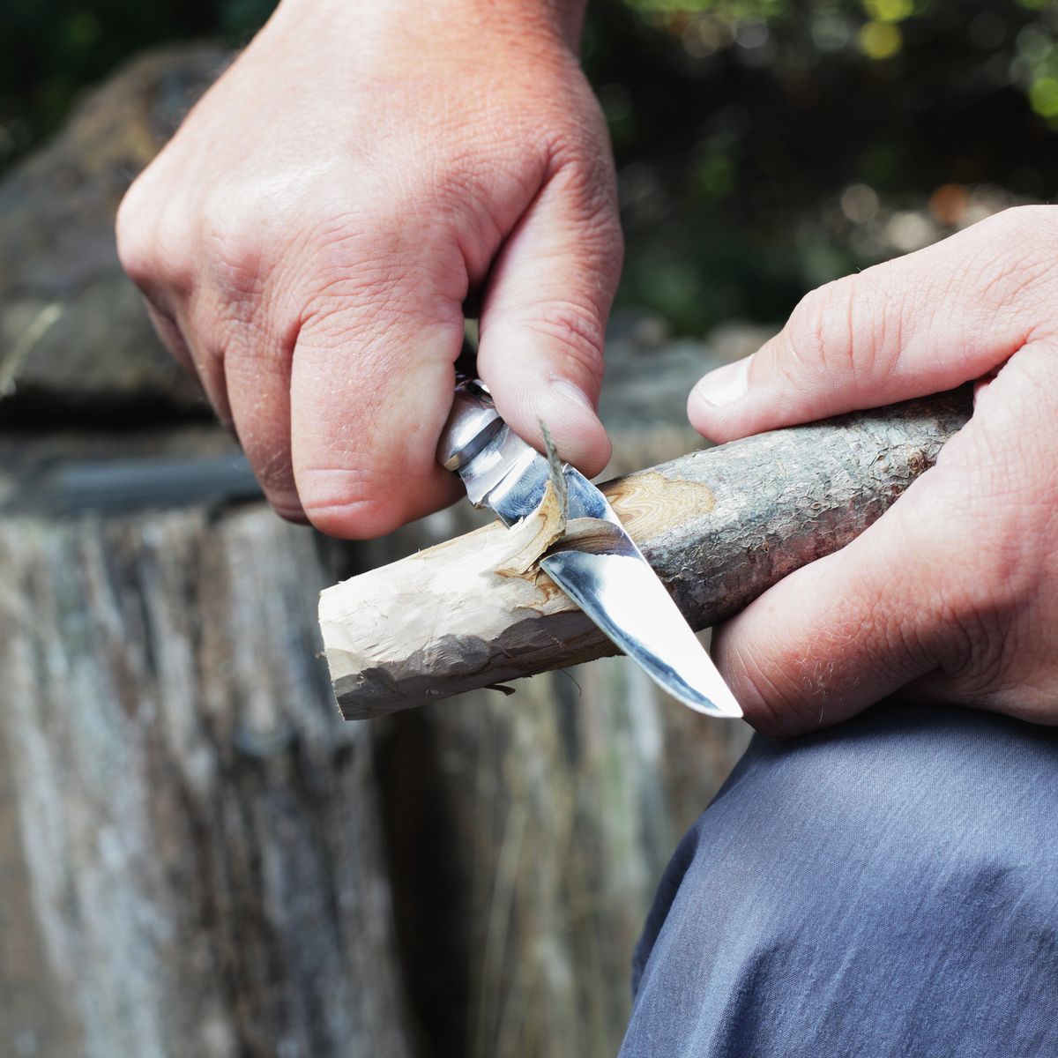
Input: Would a 7 centimetres slot accommodate the cut wood log near column 668, row 520 widthwise? Answer yes or no.
Output: yes
Input: Estimate how far from the lens the folding knife near column 577, row 568 is.
Output: 30.6 centimetres
